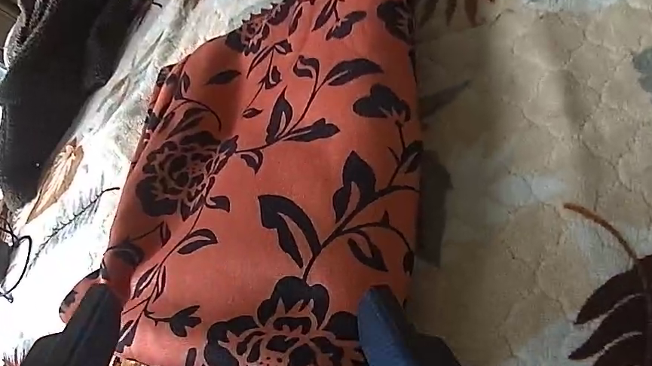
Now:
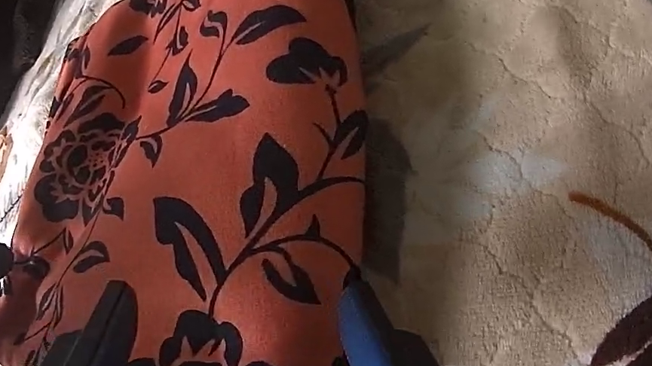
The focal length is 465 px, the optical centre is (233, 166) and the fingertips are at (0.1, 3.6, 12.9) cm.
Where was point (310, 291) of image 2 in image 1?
[381, 262]
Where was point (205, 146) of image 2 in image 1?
[303, 159]
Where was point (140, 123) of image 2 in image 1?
[238, 141]
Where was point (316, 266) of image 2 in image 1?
[386, 246]
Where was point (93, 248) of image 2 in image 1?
[199, 234]
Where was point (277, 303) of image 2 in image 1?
[357, 269]
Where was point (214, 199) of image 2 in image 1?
[312, 196]
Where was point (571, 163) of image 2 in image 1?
[566, 183]
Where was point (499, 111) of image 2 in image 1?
[517, 147]
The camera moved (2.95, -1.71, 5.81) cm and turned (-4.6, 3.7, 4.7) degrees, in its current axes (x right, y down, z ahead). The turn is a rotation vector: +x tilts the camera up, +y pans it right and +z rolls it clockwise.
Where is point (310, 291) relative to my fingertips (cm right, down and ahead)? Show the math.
Same point in image 1: (381, 262)
Lens distortion: small
With the camera's turn undone = (381, 262) rotated by (4.6, -3.7, -4.7) degrees = (353, 211)
Disparity in y = 211 − 291 = -80 px
Pixels from centre = 211 − 166 = 45 px
Depth = (focal length × move down − pixels from centre × move ahead) / disparity = (465 × (-1.71) − 45 × 5.81) / (-80) = (-795.15 − 261.45) / (-80) = -1056.6 / (-80) = 13.2 cm
Right of the camera ≈ 2.3 cm
Down from the camera ≈ 3.7 cm
Offset = (right, down, depth) − fingertips = (2.3, 3.7, 13.2) − (0.1, 3.6, 12.9) = (2.2, 0.1, 0.3) cm
Is that point where the fingertips would close? maybe
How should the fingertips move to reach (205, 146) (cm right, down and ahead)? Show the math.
Same point in image 1: (303, 159)
Lens distortion: small
With the camera's turn undone = (303, 159) rotated by (4.6, -3.7, -4.7) degrees = (270, 117)
Disparity in x = 270 − 205 = 65 px
Pixels from centre = 270 − 233 = 37 px
Depth = (focal length × move right − pixels from centre × move ahead) / disparity = (465 × 2.95 − 37 × 5.81) / 65 = (1371.75 − 214.97) / 65 = 1156.78 / 65 = 17.8 cm
Right of the camera = (x − centre x) × depth / focal length = (205 − 233) × 17.8 / 465 = -1.1 cm
Down from the camera = (y − centre y) × depth / focal length = (146 − 166) × 17.8 / 465 = -0.8 cm
Offset = (right, down, depth) − fingertips = (-1.1, -0.8, 17.8) − (0.1, 3.6, 12.9) = (-1.2, -4.4, 4.9) cm
Is that point where the fingertips would close? no
